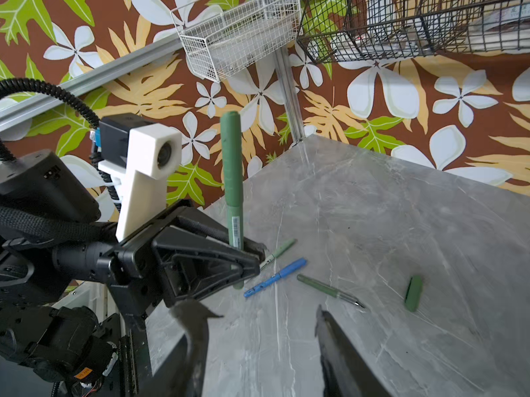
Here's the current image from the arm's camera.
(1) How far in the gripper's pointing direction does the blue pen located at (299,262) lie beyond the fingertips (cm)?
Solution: 28.2 cm or so.
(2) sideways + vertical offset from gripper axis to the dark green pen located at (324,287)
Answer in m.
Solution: It's 0.117 m right and 0.227 m down in the gripper's frame.
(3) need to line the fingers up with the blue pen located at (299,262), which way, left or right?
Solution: right
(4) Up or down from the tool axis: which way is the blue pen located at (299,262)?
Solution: For pointing at the blue pen located at (299,262), the required vertical shift in the gripper frame is down.
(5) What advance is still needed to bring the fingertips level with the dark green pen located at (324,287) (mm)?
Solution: Around 227 mm to go.
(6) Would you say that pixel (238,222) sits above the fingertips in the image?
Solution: Yes.
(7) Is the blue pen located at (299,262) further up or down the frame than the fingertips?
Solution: The blue pen located at (299,262) is further up in the frame.
